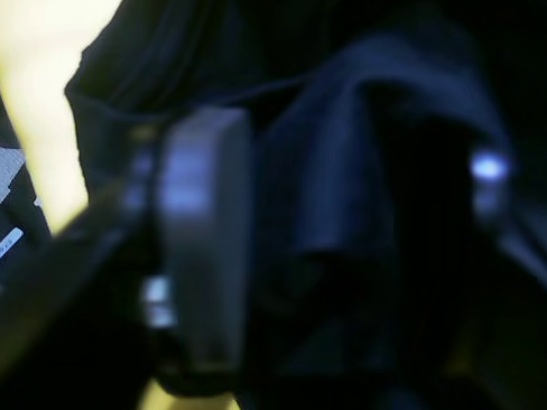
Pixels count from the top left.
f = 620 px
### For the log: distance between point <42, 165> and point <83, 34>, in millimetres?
Approximately 48 mm.

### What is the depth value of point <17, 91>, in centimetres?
Estimated at 22.0 cm.

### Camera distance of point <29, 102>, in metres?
About 0.218 m from the camera.

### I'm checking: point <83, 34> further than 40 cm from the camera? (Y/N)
N

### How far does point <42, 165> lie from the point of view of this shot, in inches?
It's 8.4 in away.

